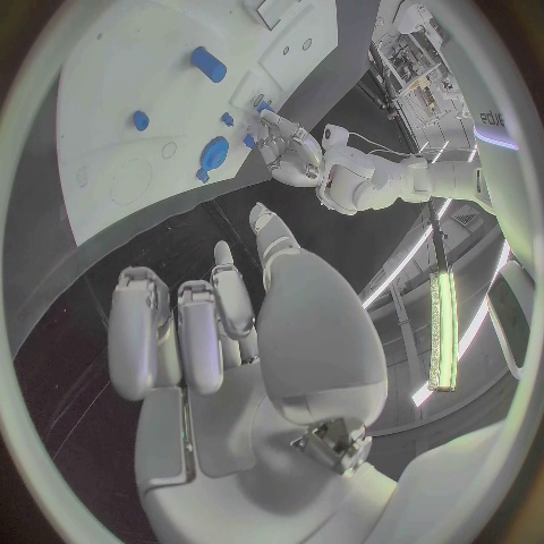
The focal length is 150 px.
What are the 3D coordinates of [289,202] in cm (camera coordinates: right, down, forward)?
(15.8, -38.5, 100.8)

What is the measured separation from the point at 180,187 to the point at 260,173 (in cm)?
41.8

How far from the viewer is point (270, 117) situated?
0.701 ft

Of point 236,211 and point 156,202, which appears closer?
point 156,202

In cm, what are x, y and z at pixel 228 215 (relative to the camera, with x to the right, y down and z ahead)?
(-27.5, -32.1, 104.8)

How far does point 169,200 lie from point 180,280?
1.782 feet

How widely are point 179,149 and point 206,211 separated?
85.4cm

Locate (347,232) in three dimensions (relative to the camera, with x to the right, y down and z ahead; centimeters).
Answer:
(61.8, -23.9, 106.3)

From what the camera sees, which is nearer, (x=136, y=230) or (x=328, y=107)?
(x=136, y=230)

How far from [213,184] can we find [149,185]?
0.656ft

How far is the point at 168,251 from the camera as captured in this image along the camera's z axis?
716 mm

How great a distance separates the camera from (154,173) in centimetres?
17.1

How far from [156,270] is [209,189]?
513 millimetres

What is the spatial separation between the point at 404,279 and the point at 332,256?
2.171 meters

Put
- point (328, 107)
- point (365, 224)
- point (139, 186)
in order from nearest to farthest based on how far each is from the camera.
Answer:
point (139, 186), point (328, 107), point (365, 224)

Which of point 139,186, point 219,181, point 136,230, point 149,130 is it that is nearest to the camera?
point 149,130

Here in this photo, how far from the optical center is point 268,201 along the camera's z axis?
1001 millimetres

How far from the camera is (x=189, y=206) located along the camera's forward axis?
0.342 meters

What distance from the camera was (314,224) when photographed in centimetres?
106.0

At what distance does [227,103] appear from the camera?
0.576 ft

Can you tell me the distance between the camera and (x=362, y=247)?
1.087 meters

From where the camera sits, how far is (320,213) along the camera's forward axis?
1.033 m

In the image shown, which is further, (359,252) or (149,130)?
(359,252)
